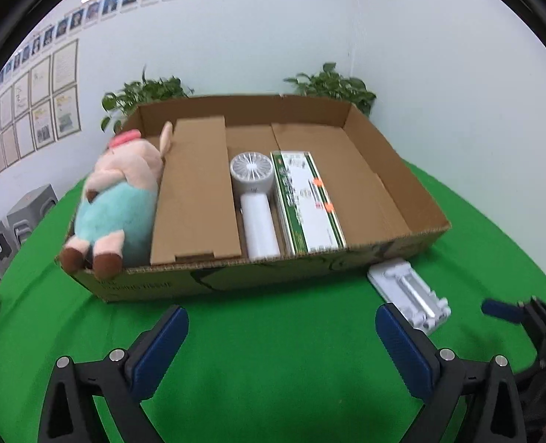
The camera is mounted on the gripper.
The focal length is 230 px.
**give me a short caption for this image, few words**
Cardboard box of items on green table

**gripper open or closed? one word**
Open

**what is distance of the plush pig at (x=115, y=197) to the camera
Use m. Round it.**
Looks like 0.16 m.

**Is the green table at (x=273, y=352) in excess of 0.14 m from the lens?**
Yes

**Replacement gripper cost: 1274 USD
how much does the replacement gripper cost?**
The replacement gripper costs 1274 USD.

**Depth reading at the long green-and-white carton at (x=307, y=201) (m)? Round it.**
Close to 0.27 m.

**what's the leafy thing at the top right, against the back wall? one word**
Plant

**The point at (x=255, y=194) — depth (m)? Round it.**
I'd estimate 0.27 m.

